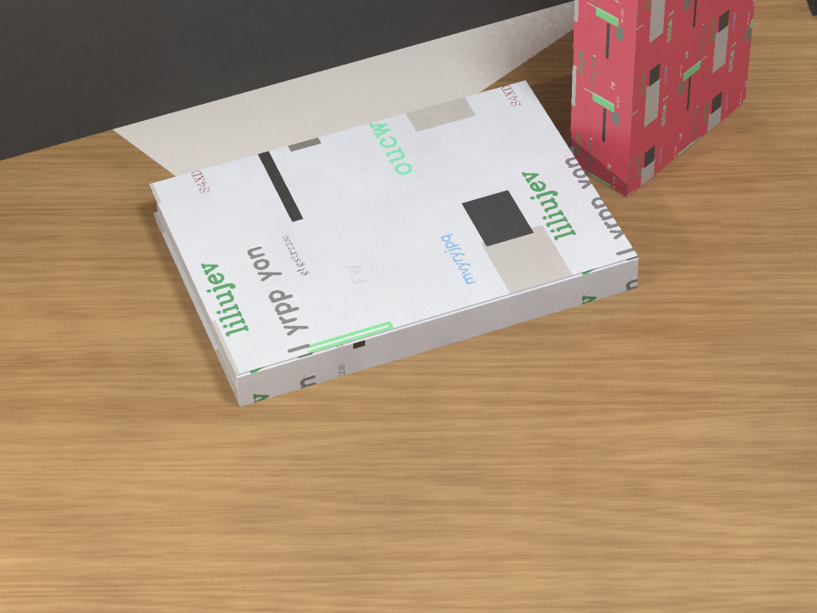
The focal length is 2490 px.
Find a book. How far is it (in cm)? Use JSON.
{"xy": [389, 240], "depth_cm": 113.6}
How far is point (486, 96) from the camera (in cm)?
120.2
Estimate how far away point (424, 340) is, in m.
1.110
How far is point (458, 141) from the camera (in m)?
1.180
